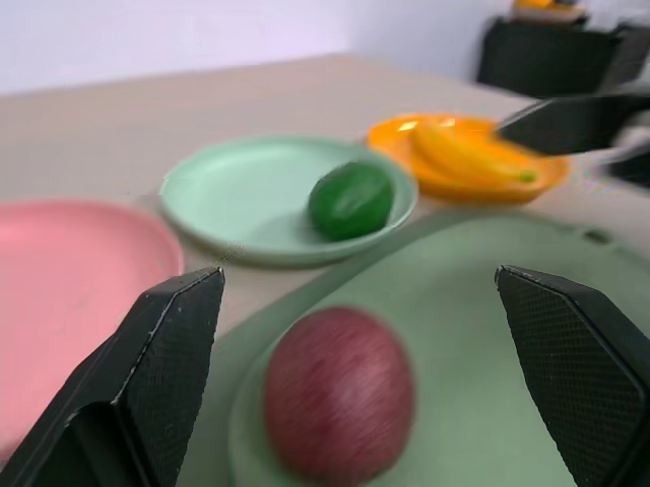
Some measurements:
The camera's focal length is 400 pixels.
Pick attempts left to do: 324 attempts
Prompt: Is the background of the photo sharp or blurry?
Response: The background is blurry.

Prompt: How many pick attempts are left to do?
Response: There are 324 attempts left to do.

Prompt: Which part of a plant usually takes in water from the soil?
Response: The roots usually take in water from the soil.

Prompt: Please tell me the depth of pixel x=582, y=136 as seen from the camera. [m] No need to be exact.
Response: 0.20 meters

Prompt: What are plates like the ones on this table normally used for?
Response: They are normally used for holding or serving food.

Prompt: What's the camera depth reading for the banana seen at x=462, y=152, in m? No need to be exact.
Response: 0.37 meters

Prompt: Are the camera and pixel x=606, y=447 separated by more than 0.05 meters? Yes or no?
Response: Yes

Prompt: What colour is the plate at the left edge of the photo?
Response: The plate at the left edge is pink.

